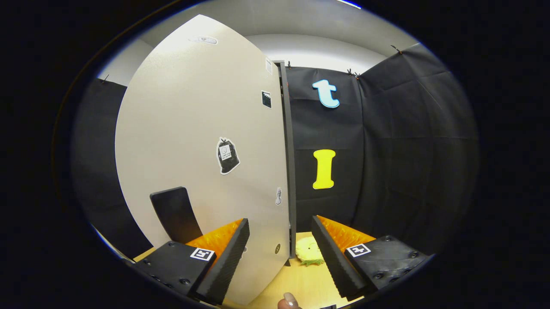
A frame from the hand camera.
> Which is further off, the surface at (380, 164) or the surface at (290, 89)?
the surface at (290, 89)
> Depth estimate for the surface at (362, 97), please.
35.4 in
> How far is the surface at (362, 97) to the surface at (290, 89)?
23.5 in
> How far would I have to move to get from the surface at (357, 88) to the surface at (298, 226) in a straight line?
53.8 in
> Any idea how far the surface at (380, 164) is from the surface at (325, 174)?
15.9 in
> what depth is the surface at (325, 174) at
36.5 in
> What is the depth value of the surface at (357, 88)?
35.5 in
